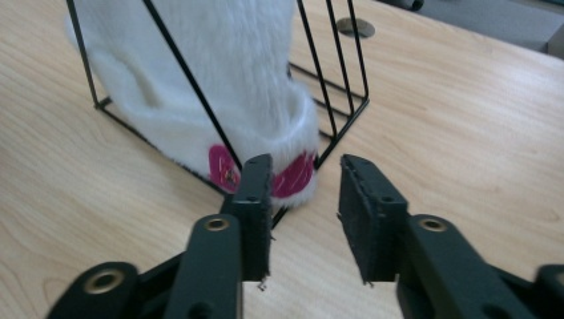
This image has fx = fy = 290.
Query: Range to the surface at <434, 95>?
Result: About 29cm.
Query: Which is at less depth: the surface at <435, 100> or the surface at <322, 43>?
Result: the surface at <435, 100>
Query: Do you think the surface at <104, 169> or the surface at <438, 116> is closer to the camera?
Result: I'd say the surface at <104, 169>.
